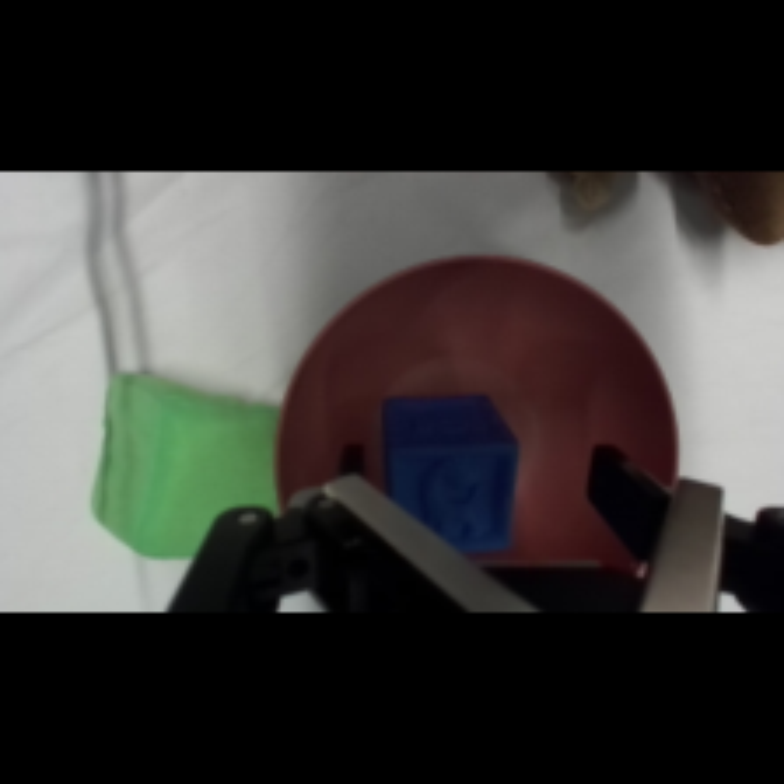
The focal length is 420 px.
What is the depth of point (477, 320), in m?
0.215
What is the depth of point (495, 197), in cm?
23.5
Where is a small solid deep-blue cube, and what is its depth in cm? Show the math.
Location: (449, 460)
Endpoints: (386, 474), (516, 474)
Size in pixels = 516 - 386 = 130 px
Physical size ≈ 5.1 cm
Distance = focal length × physical size / size in pixels = 420 × 5.1 / 130 = 16.5 cm
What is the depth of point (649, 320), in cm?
24.4
